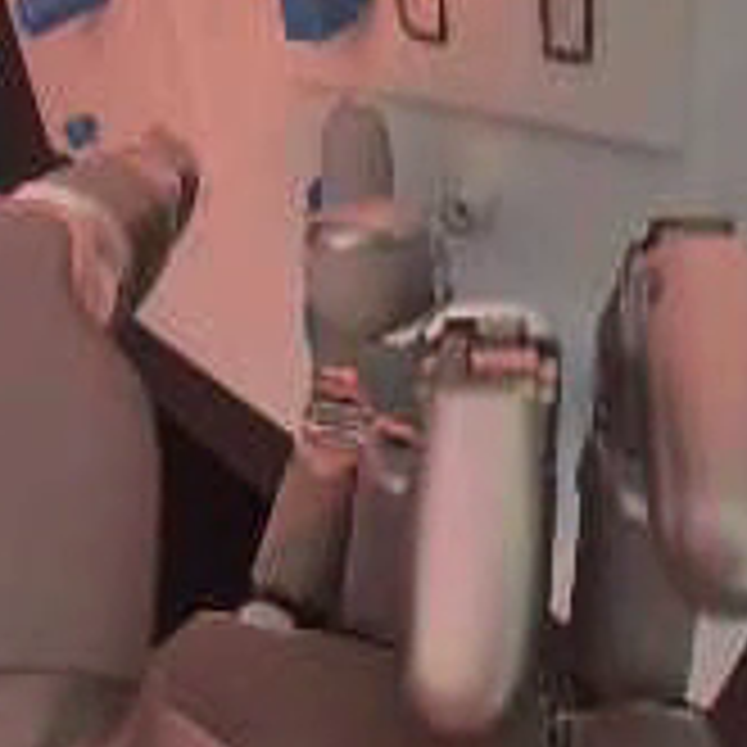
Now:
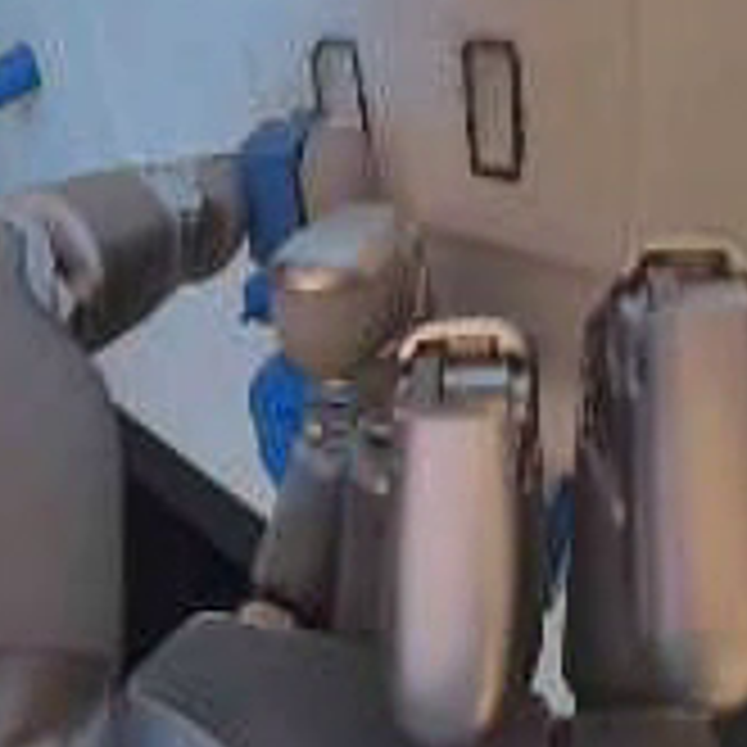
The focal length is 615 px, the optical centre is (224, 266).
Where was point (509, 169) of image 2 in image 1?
[580, 51]
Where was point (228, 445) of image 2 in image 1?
[266, 365]
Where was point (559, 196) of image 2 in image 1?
[624, 81]
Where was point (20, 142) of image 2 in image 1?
[84, 55]
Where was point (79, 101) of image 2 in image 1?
[147, 12]
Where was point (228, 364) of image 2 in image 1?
[275, 277]
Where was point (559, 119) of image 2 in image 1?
[625, 6]
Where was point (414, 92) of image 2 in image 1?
out of view
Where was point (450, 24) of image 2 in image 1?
out of view
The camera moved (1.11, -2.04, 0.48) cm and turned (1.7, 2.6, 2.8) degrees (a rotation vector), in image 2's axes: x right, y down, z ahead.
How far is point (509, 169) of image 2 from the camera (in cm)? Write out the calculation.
Match in image 1: (580, 51)
Lens distortion: too large to triangulate
Depth by eye: about 11.4 cm
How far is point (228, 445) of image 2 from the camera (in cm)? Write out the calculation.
Match in image 1: (266, 365)
Lens distortion: too large to triangulate
Depth by eye: about 29.2 cm
